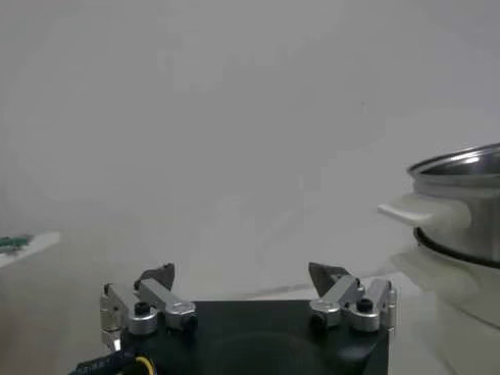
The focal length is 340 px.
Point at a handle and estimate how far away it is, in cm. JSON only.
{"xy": [418, 210], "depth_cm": 30.0}
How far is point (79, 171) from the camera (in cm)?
68.7
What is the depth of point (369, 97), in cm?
61.6
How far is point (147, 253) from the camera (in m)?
0.693
